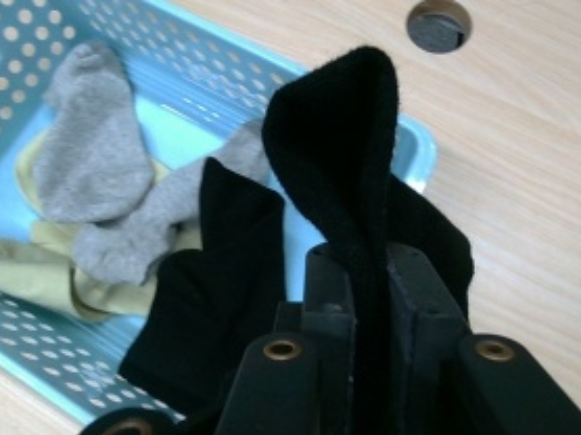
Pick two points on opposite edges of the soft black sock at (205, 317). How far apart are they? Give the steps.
Real size ≈ 13.9 cm
Edges: (168, 402), (264, 188)
Apparent size = √((264 - 168)² + (402 - 188)²) = 235 px
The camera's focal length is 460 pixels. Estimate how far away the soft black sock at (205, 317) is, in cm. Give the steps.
Distance = focal length × real size / apparent size = 460 × 13.9 / 235 = 27.2 cm
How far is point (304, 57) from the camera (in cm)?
34.1
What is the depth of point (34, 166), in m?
0.294
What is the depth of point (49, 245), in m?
0.306
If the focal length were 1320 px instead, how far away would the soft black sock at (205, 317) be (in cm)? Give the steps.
Distance = focal length × real size / apparent size = 1320 × 13.9 / 235 = 78.1 cm
